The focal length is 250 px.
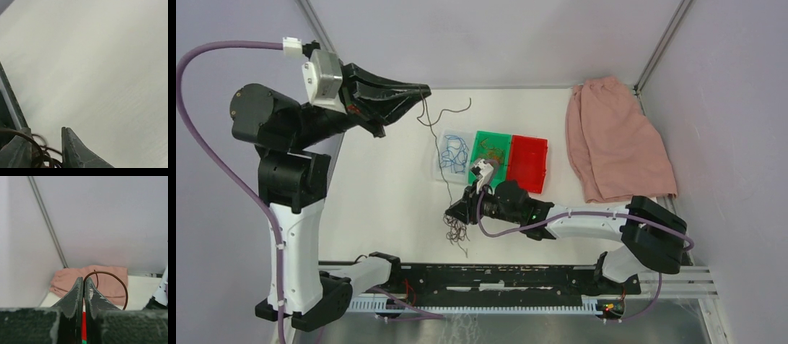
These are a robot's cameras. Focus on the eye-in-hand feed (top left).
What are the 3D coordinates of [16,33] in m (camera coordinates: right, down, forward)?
(-0.136, -0.101, 0.500)

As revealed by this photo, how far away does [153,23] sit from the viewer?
35.2 centimetres

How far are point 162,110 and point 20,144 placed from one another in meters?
0.221

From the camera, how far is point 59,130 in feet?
1.158

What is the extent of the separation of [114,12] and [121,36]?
4.9 cm

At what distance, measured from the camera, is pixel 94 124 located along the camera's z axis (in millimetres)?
329

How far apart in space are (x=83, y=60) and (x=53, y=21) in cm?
11.8

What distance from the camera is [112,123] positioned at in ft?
1.045

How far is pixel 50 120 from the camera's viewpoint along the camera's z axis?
0.368m

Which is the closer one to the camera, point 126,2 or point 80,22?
point 126,2

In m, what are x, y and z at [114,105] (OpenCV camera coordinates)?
(0.038, 0.028, 0.327)

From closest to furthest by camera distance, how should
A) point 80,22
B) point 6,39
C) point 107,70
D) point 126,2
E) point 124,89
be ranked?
point 124,89 < point 107,70 < point 126,2 < point 80,22 < point 6,39

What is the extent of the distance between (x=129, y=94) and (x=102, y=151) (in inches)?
3.05

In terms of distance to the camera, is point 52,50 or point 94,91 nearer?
point 94,91

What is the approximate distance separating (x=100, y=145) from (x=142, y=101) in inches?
2.89

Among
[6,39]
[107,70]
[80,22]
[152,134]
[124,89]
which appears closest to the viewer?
[152,134]

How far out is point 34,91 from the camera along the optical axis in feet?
1.339

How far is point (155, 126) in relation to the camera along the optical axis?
0.292 m

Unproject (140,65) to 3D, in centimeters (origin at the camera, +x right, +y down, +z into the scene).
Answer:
(7.0, -2.2, 33.4)

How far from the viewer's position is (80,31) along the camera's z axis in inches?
16.27

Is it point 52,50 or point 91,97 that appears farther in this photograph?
point 52,50

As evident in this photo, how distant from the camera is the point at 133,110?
313 mm

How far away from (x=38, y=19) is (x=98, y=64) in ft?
0.598
